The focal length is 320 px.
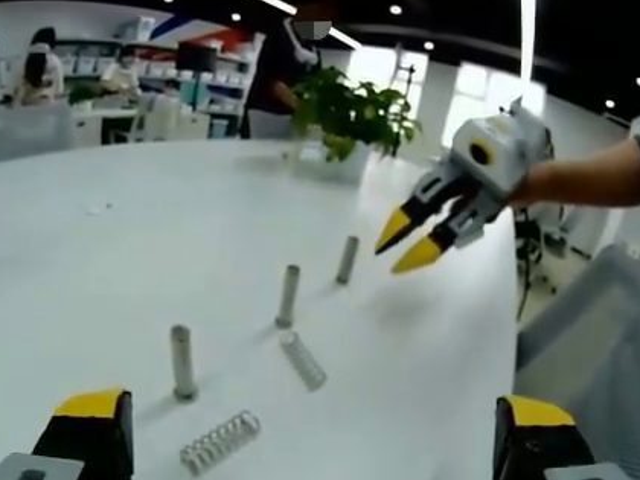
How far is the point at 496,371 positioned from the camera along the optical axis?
0.264 m

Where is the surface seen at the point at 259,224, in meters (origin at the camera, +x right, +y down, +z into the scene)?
(-0.094, -0.024, 0.497)

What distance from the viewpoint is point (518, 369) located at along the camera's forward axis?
324mm

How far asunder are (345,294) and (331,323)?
0.195 ft

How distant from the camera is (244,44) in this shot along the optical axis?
480.9 cm

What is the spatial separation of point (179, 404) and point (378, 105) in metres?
0.844

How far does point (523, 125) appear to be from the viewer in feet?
0.767

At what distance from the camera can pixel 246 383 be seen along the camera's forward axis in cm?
21.1

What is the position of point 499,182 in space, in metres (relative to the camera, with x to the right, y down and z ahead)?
(0.163, -0.054, 0.260)

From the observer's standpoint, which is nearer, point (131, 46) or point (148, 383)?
point (148, 383)

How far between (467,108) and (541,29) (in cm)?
187.4

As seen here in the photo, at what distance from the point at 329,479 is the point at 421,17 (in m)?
5.261

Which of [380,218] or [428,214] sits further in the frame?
[380,218]

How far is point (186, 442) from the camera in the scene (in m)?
0.153

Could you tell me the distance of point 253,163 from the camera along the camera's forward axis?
0.934 meters

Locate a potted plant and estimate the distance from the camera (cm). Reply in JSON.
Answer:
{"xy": [357, 112], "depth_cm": 83.4}

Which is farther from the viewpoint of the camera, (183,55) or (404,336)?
(183,55)

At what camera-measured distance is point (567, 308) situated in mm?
292
